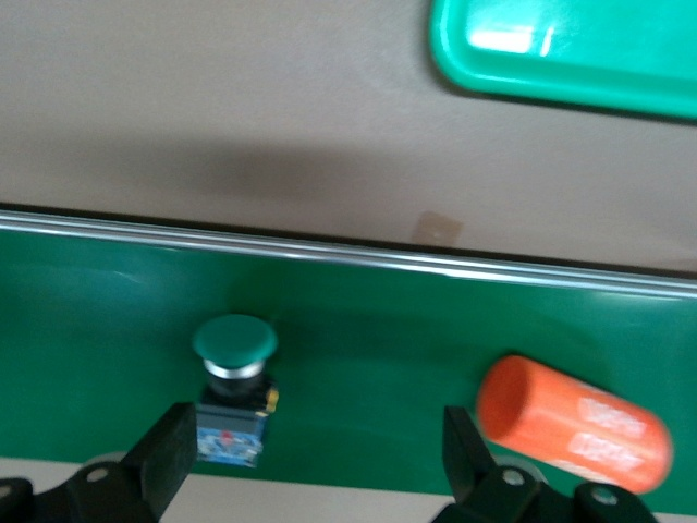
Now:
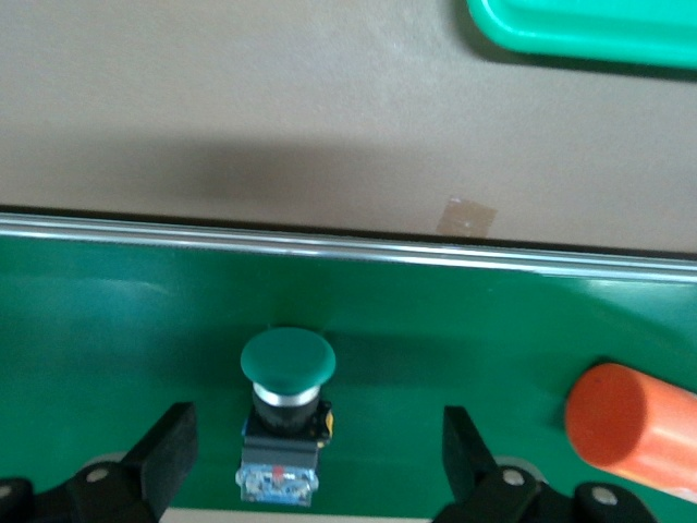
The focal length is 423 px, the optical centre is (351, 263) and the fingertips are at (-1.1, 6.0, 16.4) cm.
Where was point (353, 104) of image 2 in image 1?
[337, 128]
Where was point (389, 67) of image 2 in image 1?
[369, 98]
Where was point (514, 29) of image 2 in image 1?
[471, 72]
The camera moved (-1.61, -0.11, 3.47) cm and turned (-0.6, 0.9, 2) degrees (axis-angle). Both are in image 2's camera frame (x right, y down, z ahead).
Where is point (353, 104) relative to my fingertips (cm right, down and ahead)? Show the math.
Same point in image 1: (337, 128)
Lens distortion: small
Corrected for the turn = (337, 128) rotated by (0.6, -0.9, -2) degrees = (325, 124)
Shift in x = 325 - 353 = -28 px
Pixels from centre = 325 - 351 = -26 px
Depth = (focal length * move right - pixels from centre * move ahead) / shift = (423 * (-1.61) - (-26) * 3.47) / (-28) = (-681.03 - (-90.22)) / (-28) = -590.81 / (-28) = 21.1 cm
Right of the camera = (x - centre x) * depth / focal length = (353 - 351) * 21.1 / 423 = 0.1 cm
Down from the camera = (y - centre y) * depth / focal length = (104 - 263) * 21.1 / 423 = -7.9 cm
From the fingertips = (right, down, depth) - fingertips = (0.1, -7.9, 21.1) - (-1.1, 6.0, 16.4) = (1.2, -13.9, 4.7) cm
If I closed now, would that point be between the fingertips? no
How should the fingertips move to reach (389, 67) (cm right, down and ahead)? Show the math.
Same point in image 1: (369, 98)
Lens distortion: small
Corrected for the turn = (369, 98) rotated by (0.6, -0.9, -2) degrees = (357, 93)
Shift in x = 357 - 389 = -32 px
Pixels from centre = 357 - 351 = 6 px
Depth = (focal length * move right - pixels from centre * move ahead) / shift = (423 * (-1.61) - 6 * 3.47) / (-32) = (-681.03 - 20.82) / (-32) = -701.85 / (-32) = 21.9 cm
Right of the camera = (x - centre x) * depth / focal length = (389 - 351) * 21.9 / 423 = 2.0 cm
Down from the camera = (y - centre y) * depth / focal length = (67 - 263) * 21.9 / 423 = -10.1 cm
From the fingertips = (right, down, depth) - fingertips = (2.0, -10.1, 21.9) - (-1.1, 6.0, 16.4) = (3.1, -16.1, 5.5) cm
If I closed now, would that point be between the fingertips? no
